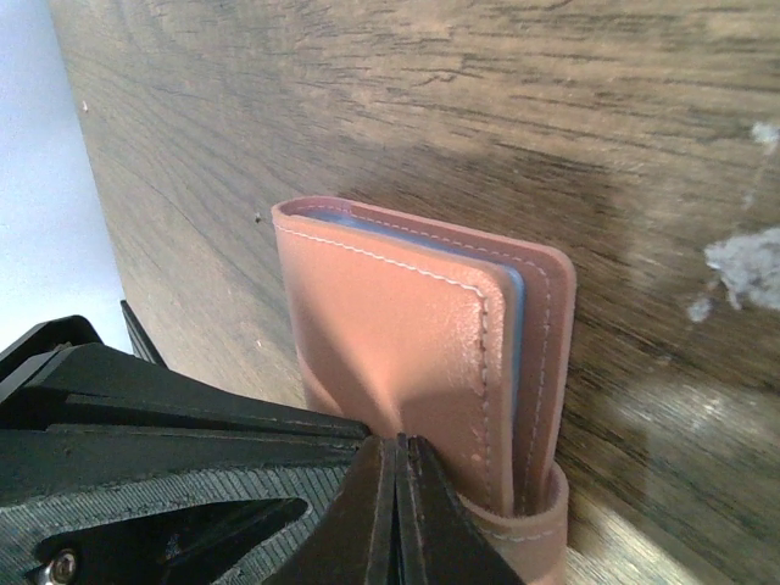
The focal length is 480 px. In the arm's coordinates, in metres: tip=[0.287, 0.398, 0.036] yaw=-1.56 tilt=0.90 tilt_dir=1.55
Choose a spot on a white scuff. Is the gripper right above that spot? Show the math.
White scuff: at (746, 261)
Where the gripper would land: (469, 421)
Error right in the picture ≈ 0.042 m
Error up in the picture ≈ 0.051 m
Picture right, in the arm's axes = (cos(yaw), sin(yaw)) = (cos(-1.56), sin(-1.56)) = (0.011, -1.000)
Picture up, in the arm's axes = (-sin(yaw), cos(yaw)) = (1.000, 0.011)
Move = error right × picture right + error up × picture up = 0.042 × (0.011, -1.000) + 0.051 × (1.000, 0.011) = (0.051, -0.041) m
New position = tip + move = (0.287, 0.398) + (0.051, -0.041) = (0.338, 0.357) m
Distance to move = √(0.051² + (-0.041)²) = 0.065 m
Lined up (within 0.02 m)? 0.065 ≥ 0.02, so no
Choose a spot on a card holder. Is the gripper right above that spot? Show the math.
Card holder: at (432, 326)
Where the gripper would land: (469, 421)
Error right in the picture ≈ 0.007 m (measured parallel to the ground, though from here the point appears left of the landing spot)
Error up in the picture ≈ 0.034 m
Picture right, in the arm's axes = (cos(yaw), sin(yaw)) = (cos(-1.56), sin(-1.56)) = (0.011, -1.000)
Picture up, in the arm's axes = (-sin(yaw), cos(yaw)) = (1.000, 0.011)
Move = error right × picture right + error up × picture up = 0.007 × (0.011, -1.000) + 0.034 × (1.000, 0.011) = (0.034, -0.007) m
New position = tip + move = (0.287, 0.398) + (0.034, -0.007) = (0.321, 0.391) m
Distance to move = √(0.034² + (-0.007)²) = 0.035 m
Lined up (within 0.02 m)? 0.035 ≥ 0.02, so no
